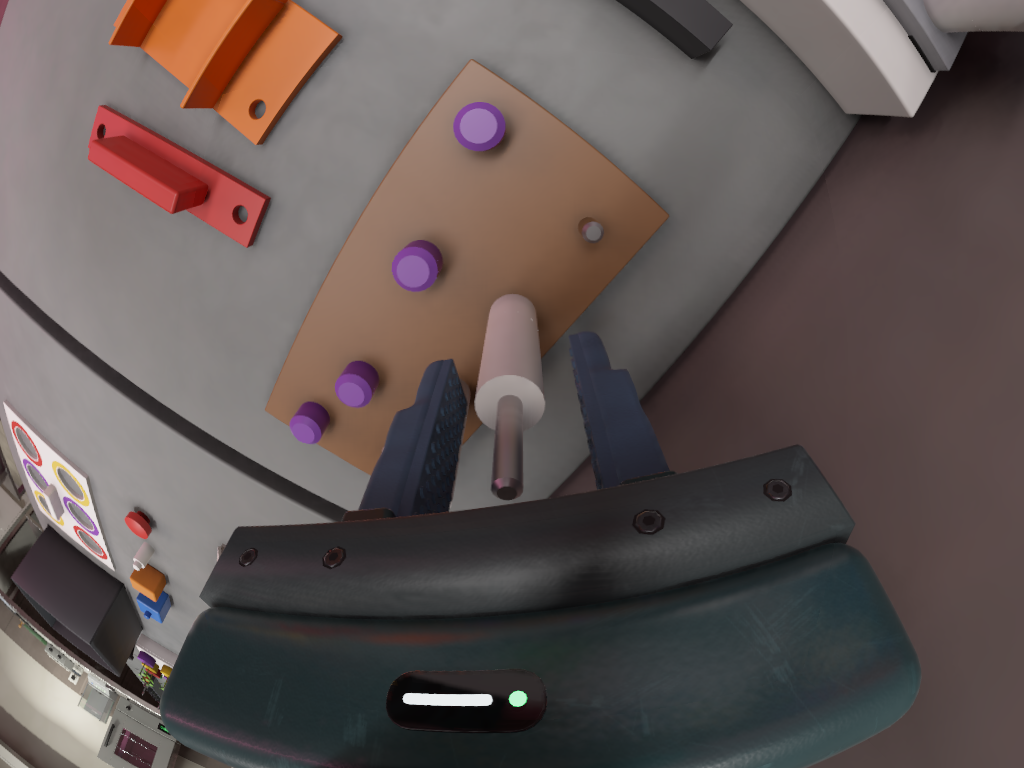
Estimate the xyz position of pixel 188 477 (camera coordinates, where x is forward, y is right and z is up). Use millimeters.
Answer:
(274, -264, -76)

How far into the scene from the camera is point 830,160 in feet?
0.506

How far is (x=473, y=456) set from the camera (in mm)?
250

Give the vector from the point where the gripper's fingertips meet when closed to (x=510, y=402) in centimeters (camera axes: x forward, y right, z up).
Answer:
(-2.4, -0.2, -1.0)

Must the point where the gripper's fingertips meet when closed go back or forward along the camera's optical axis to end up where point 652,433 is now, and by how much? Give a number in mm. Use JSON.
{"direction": "back", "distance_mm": 61}

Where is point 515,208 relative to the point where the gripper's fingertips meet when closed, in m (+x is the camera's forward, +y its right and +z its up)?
(0.020, 0.000, 0.070)

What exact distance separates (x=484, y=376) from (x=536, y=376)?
16mm

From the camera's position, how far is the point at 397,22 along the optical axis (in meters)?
0.133

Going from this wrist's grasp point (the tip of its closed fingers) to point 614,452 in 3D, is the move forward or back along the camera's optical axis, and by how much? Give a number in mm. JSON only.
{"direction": "back", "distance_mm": 64}

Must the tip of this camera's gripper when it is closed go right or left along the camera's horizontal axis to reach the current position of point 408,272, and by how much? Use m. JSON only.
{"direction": "left", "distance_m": 0.044}

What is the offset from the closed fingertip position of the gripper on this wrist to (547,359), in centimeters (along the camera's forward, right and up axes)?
(6.4, 1.7, 0.8)

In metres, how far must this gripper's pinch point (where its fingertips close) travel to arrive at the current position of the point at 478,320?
0.056

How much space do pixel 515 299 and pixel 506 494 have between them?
107mm

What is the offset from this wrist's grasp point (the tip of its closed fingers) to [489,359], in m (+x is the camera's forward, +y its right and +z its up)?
(-0.010, -0.009, 0.003)

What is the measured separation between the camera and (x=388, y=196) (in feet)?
0.556

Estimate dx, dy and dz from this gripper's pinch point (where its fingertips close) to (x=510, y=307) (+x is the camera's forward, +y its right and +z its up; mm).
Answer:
(25, -2, 27)

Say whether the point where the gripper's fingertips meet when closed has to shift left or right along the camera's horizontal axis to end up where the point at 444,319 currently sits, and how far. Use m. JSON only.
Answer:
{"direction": "left", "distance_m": 0.033}

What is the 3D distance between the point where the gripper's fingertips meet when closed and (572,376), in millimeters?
75

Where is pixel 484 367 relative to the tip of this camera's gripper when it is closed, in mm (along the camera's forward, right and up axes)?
(-12, -10, 1)
